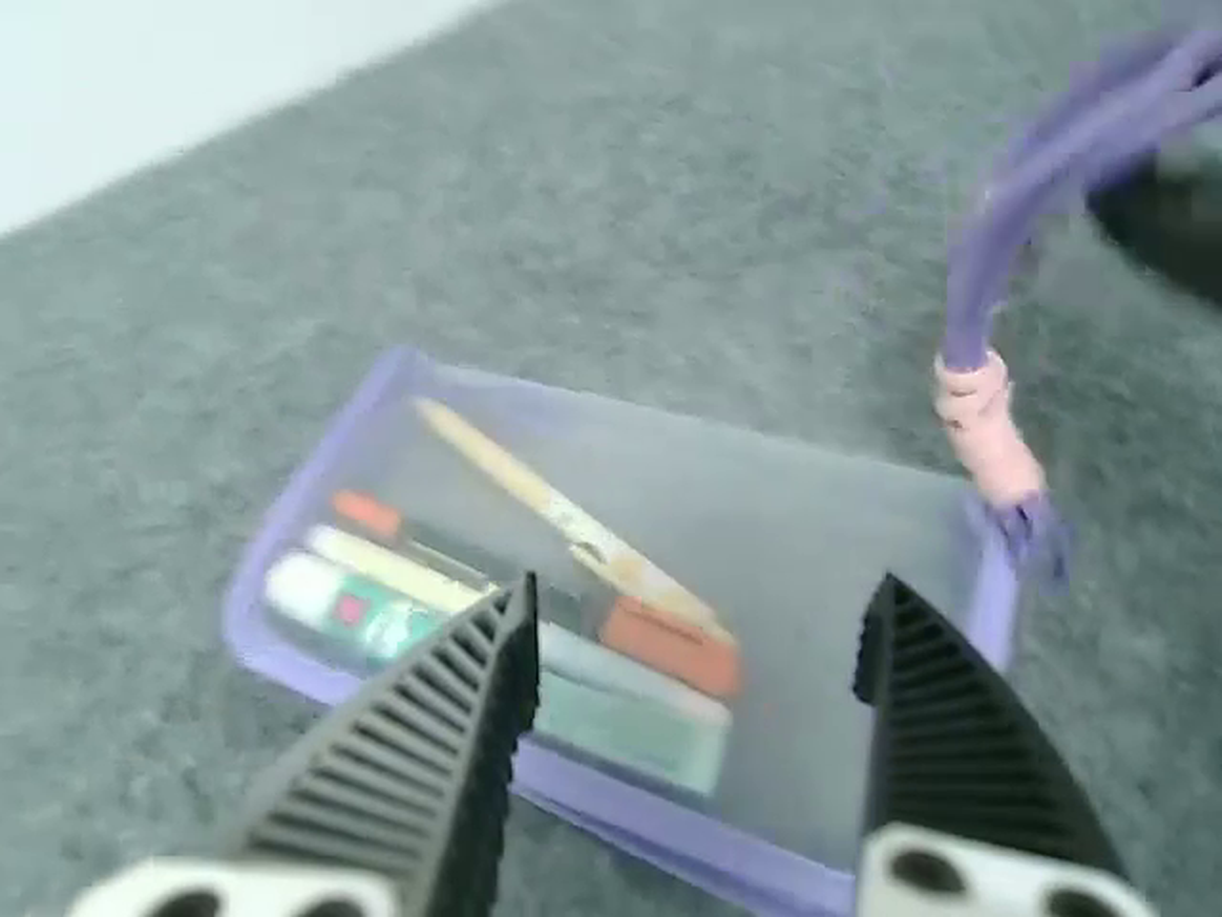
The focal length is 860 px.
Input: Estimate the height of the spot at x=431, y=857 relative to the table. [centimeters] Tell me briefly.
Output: Measured up from the table, the spot at x=431, y=857 is at 16.3 centimeters.
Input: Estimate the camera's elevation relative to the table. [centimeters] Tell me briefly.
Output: The camera is 24.5 centimeters above the table.
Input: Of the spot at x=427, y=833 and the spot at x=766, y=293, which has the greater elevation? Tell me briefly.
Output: Of the spot at x=427, y=833 and the spot at x=766, y=293, the spot at x=427, y=833 is higher.
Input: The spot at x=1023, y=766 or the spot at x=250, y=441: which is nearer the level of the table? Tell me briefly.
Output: Of the spot at x=1023, y=766 and the spot at x=250, y=441, the spot at x=250, y=441 is lower.
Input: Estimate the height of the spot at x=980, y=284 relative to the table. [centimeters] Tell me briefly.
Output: Measured up from the table, the spot at x=980, y=284 is at 10.1 centimeters.
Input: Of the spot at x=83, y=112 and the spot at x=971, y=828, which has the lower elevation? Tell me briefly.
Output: Of the spot at x=83, y=112 and the spot at x=971, y=828, the spot at x=83, y=112 is lower.
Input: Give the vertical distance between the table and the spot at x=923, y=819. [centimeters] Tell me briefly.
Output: The spot at x=923, y=819 is 15.6 centimeters above the table.
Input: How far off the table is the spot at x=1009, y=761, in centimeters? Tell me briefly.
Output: Measured up from the table, the spot at x=1009, y=761 is at 15.2 centimeters.
